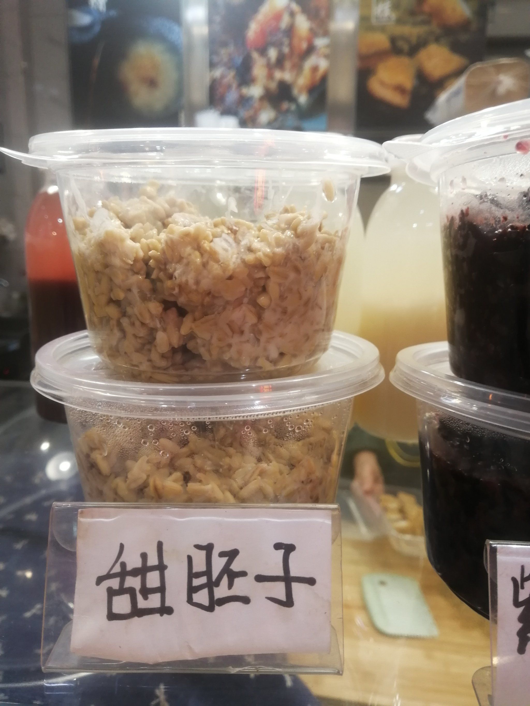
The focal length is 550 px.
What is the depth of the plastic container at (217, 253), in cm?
20.8
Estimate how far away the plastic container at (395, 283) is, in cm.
33.1
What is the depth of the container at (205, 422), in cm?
21.1
